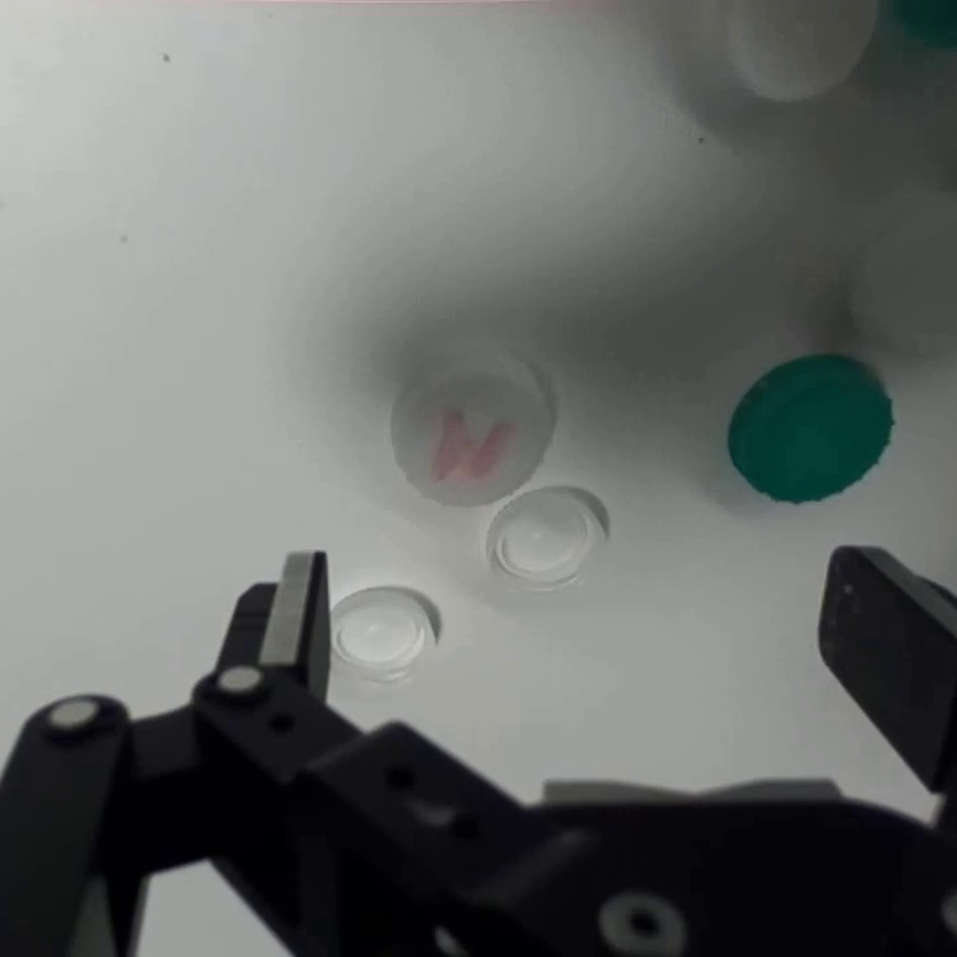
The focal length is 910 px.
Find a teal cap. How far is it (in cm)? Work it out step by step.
Pixel: (812, 416)
Endpoints: (747, 479), (875, 376)
Span in pixels = √((875 - 747)² + (479 - 376)²) = 164 px
Real span ≈ 3.9 cm
Depth = focal length × real span / span in pixels = 910 × 3.9 / 164 = 21.6 cm
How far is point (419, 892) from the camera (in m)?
0.08
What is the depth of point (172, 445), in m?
0.22
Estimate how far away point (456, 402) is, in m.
0.22
